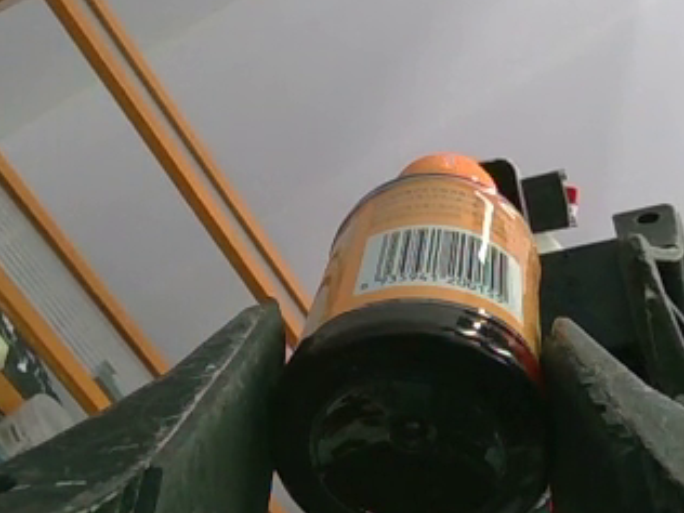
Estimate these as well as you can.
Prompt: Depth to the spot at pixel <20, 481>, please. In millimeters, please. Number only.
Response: 82

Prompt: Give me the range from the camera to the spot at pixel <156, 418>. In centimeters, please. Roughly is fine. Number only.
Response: 10

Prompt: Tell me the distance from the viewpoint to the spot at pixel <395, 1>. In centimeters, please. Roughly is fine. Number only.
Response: 93

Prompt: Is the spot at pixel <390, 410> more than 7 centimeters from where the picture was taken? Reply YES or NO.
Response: YES

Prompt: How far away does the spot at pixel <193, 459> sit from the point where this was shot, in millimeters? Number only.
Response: 91

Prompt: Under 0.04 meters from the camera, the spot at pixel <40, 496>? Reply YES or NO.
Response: NO

